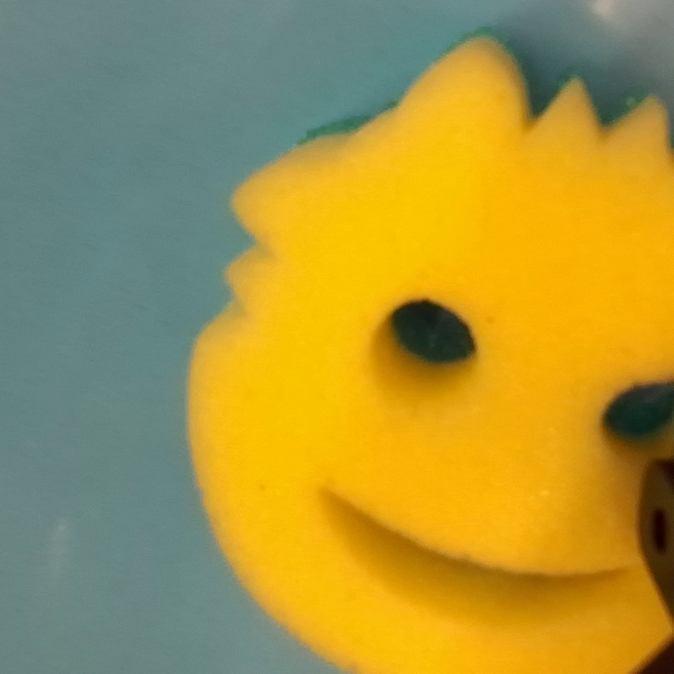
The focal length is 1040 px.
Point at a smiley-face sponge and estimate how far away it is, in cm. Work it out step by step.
Location: (514, 266)
Edge pixels: (299, 638), (661, 108)
Span in the image = sqrt((661 - 299)^2 + (638 - 108)^2) = 642 px
True span: about 9.9 cm
Distance from the camera = focal length * true span / span in the image = 1040 * 9.9 / 642 = 16.0 cm
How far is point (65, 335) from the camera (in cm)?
19.2
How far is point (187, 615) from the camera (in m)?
0.23
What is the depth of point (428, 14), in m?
0.17
